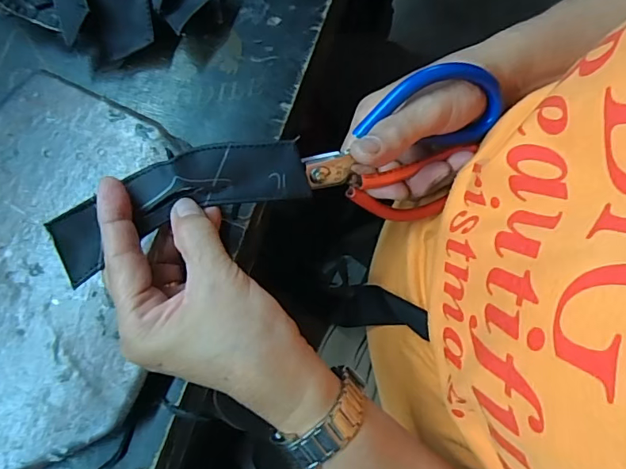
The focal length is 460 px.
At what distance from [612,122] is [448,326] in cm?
12.6

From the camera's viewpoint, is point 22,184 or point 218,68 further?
point 218,68

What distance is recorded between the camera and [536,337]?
18.2cm

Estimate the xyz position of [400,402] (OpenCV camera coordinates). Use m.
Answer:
(0.063, 0.120, 0.327)

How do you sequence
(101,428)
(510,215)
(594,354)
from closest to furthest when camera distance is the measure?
(594,354) < (510,215) < (101,428)

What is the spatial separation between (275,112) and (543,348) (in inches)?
9.05

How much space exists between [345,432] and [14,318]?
0.680ft

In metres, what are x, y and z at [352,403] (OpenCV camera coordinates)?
(0.020, 0.086, 0.231)

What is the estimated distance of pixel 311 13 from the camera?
0.341m

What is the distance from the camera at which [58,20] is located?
0.312 m

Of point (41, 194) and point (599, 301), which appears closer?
point (599, 301)

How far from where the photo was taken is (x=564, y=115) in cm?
21.3

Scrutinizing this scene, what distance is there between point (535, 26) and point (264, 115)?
0.185 metres

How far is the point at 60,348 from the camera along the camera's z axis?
10.69 inches

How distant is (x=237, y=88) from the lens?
0.331 meters

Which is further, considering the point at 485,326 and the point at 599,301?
the point at 485,326

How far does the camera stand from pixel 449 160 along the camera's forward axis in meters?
0.290

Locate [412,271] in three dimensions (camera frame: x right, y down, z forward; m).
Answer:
(0.070, 0.026, 0.323)

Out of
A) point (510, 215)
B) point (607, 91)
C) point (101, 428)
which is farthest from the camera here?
point (101, 428)

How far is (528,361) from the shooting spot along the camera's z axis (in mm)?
184

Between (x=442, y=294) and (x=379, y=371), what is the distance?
0.112 m

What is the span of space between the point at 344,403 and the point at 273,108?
0.205 m

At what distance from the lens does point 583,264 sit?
178 mm
